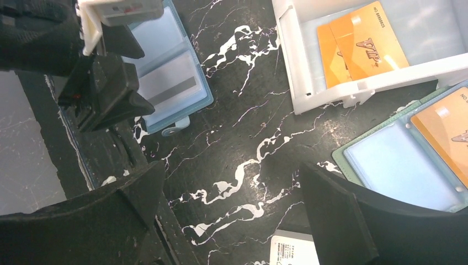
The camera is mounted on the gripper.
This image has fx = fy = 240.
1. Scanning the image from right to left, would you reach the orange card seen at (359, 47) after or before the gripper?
Before
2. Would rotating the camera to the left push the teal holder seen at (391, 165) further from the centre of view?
Yes
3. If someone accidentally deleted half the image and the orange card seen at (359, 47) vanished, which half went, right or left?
Right
